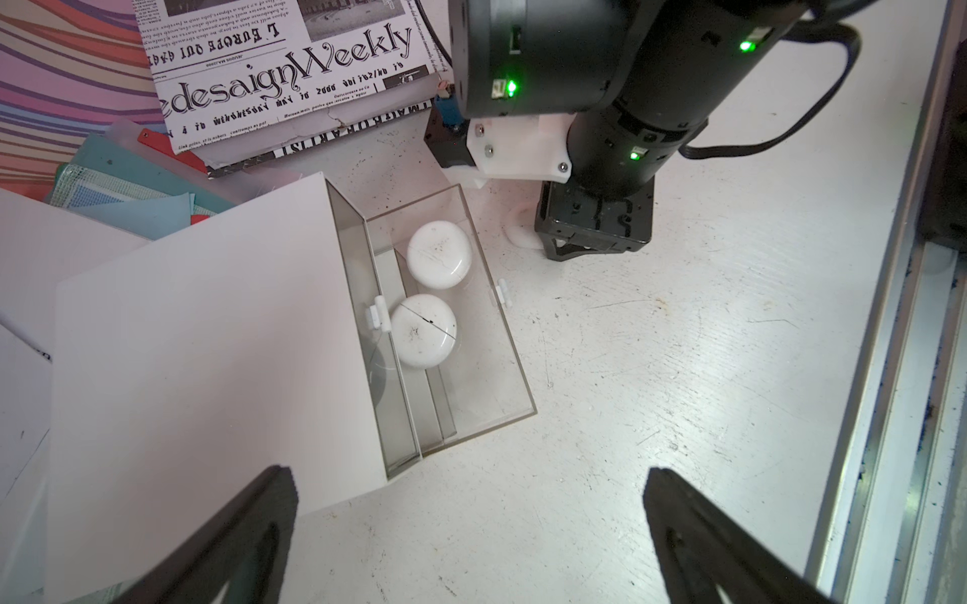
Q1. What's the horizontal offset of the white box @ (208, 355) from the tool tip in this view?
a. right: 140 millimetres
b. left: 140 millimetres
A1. b

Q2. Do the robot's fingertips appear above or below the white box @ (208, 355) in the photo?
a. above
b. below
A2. b

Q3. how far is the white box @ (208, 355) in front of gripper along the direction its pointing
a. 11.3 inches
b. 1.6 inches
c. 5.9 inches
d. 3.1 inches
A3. d

